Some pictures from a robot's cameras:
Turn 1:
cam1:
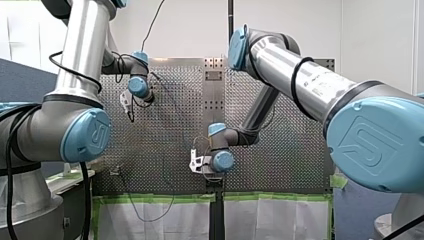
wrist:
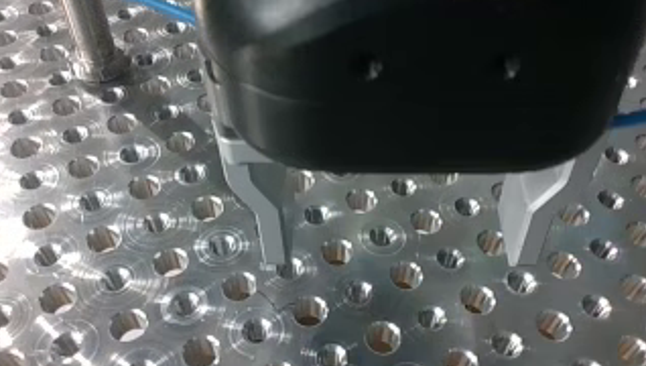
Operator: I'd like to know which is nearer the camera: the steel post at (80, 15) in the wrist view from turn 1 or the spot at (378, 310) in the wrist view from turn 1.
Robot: That would be the spot at (378, 310) in the wrist view from turn 1.
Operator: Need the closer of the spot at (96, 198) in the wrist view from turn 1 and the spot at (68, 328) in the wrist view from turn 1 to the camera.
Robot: That would be the spot at (68, 328) in the wrist view from turn 1.
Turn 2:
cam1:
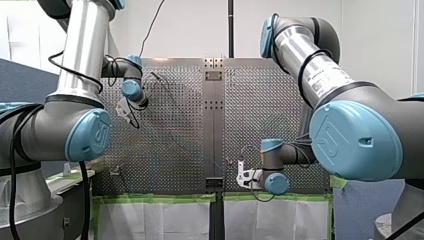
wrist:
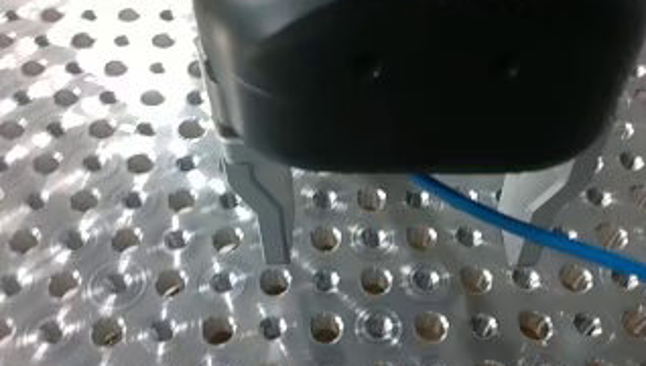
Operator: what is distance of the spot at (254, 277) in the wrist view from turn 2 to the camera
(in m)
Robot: Roughly 0.172 metres from the viewpoint.
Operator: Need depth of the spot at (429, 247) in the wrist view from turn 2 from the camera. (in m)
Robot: Estimated at 0.179 metres.
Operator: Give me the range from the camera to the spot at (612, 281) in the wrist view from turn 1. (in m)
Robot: 0.165 metres or so.
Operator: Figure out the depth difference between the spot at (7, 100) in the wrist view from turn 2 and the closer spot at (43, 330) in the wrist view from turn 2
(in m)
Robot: 0.049 metres more distance.
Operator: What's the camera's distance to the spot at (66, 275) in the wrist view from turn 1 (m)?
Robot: Roughly 0.164 metres.
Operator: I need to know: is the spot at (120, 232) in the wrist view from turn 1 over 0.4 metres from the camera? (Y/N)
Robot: N
